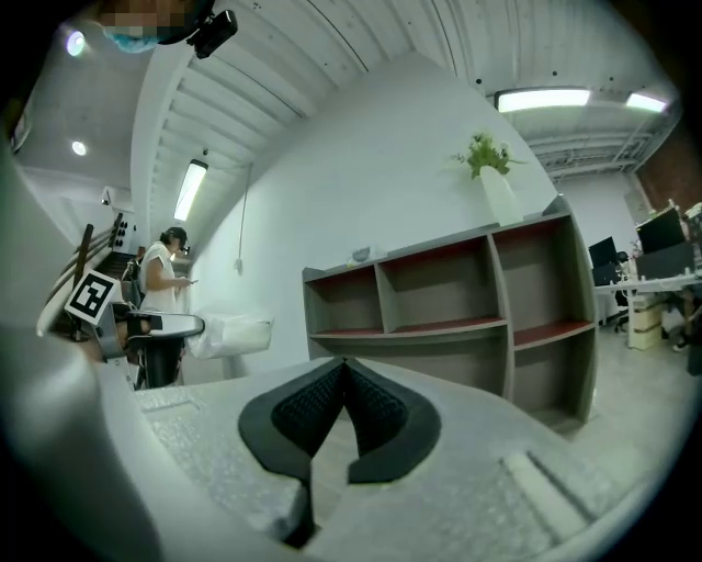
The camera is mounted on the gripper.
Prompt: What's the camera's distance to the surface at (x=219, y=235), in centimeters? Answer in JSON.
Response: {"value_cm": 161.2}

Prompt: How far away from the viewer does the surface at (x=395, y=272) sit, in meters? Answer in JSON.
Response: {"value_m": 0.573}

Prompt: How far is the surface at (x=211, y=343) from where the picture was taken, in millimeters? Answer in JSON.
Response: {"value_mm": 184}

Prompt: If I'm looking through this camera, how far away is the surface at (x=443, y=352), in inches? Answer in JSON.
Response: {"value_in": 18.2}

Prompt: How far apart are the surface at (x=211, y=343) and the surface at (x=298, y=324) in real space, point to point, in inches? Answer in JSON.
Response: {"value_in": 25.3}

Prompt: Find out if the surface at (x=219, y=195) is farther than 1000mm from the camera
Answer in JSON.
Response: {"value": true}

